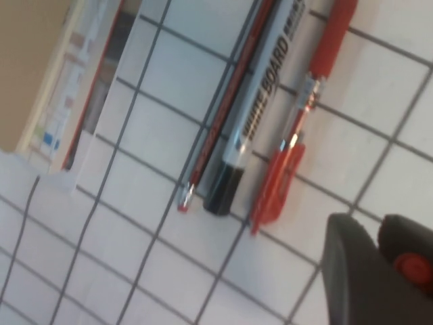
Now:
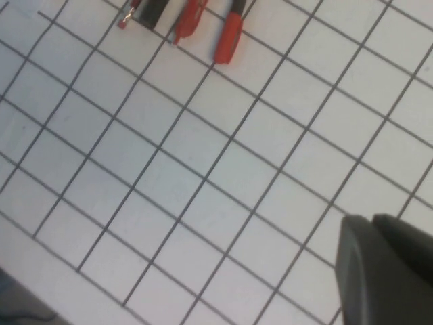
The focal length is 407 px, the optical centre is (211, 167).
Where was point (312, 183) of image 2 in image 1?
out of view
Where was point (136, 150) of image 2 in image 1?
out of view
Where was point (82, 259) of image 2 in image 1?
out of view
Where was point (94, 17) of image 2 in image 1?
[146, 194]
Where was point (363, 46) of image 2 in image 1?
out of view
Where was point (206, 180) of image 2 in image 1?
out of view
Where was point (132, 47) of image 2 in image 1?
[202, 234]
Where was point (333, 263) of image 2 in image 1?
out of view
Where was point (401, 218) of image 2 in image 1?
out of view
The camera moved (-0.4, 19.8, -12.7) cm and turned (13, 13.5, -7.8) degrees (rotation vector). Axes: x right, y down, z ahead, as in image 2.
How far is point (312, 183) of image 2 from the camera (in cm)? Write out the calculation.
Match in image 1: out of view, so can't triangulate
Estimated depth ~ 33.4 cm
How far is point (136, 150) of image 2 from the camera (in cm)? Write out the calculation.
Match in image 1: out of view, so can't triangulate
Estimated depth ~ 35.1 cm
